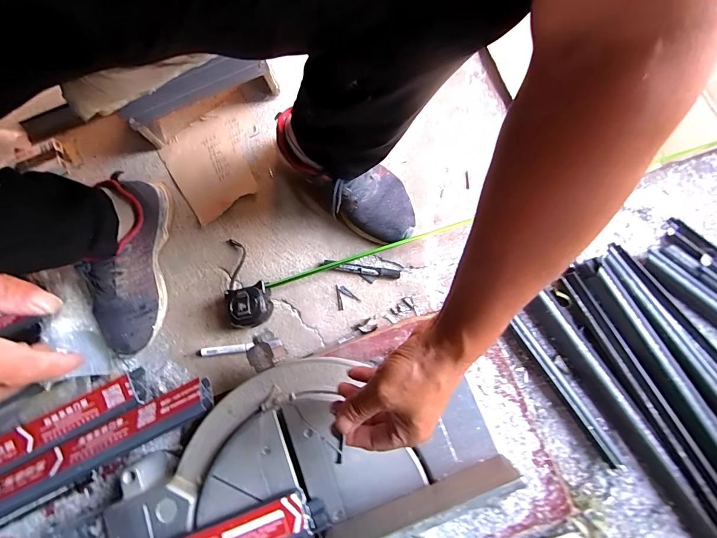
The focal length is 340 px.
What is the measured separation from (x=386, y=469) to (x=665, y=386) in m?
0.404

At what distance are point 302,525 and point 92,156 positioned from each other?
71.6 cm

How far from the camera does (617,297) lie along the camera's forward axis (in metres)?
0.505

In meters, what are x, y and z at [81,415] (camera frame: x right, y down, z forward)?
(-0.387, 0.205, 0.477)

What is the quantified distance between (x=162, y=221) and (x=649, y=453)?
2.677ft

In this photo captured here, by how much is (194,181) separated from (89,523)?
0.523m

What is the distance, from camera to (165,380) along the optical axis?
0.554 meters

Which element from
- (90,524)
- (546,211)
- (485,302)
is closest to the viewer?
(546,211)

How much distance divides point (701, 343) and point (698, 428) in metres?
0.122

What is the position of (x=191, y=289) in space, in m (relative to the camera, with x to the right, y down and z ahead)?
(-0.285, 0.035, 0.584)

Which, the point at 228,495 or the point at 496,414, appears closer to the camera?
the point at 228,495

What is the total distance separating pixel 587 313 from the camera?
51.7 centimetres

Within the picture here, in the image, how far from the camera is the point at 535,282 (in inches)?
9.21

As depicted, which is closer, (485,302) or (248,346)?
(485,302)

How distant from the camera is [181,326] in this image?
1.874 ft

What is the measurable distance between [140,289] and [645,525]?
80.5cm

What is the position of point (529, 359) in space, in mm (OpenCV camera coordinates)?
(264, 139, 527)

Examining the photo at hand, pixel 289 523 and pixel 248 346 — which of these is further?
pixel 248 346

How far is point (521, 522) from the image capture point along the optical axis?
1.517ft

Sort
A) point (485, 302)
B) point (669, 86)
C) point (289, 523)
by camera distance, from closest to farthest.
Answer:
1. point (669, 86)
2. point (485, 302)
3. point (289, 523)

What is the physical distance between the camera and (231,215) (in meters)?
0.603

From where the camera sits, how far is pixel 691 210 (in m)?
0.554

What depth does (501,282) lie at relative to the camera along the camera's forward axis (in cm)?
24.6
